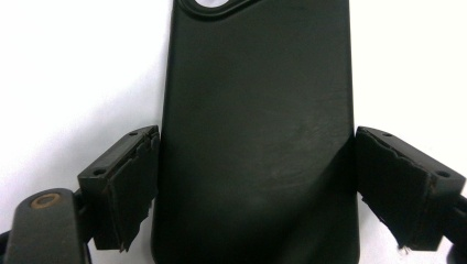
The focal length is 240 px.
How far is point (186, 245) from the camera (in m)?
0.092
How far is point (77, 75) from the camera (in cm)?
12.6
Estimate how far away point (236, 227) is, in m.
0.091
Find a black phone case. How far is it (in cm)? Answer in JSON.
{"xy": [257, 199], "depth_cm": 9.2}
